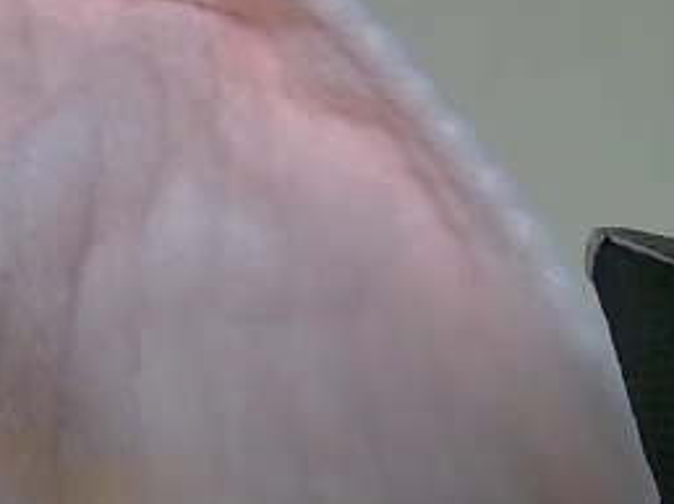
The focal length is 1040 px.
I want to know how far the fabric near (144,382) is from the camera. about 0.146 m
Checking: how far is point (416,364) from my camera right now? about 0.162 m
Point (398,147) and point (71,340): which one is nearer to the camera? point (71,340)
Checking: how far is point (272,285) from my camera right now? about 0.164 m
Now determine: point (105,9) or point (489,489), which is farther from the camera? point (105,9)
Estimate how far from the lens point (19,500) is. about 0.128 m
